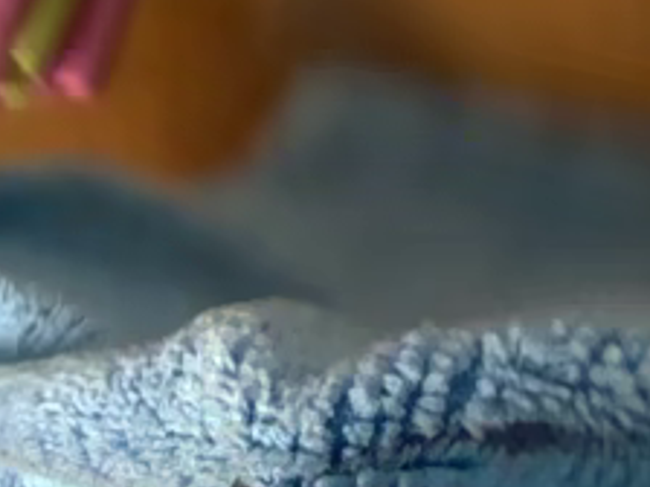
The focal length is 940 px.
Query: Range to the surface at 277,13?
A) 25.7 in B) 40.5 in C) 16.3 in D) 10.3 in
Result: C
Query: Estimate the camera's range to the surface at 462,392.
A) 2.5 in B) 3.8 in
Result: B
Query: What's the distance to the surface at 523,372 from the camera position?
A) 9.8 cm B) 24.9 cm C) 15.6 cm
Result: A
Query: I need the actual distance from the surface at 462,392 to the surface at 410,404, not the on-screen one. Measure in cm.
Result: 0.6 cm
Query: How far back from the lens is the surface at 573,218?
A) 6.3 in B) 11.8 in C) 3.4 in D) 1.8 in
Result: B
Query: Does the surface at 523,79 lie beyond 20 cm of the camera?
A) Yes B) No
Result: A
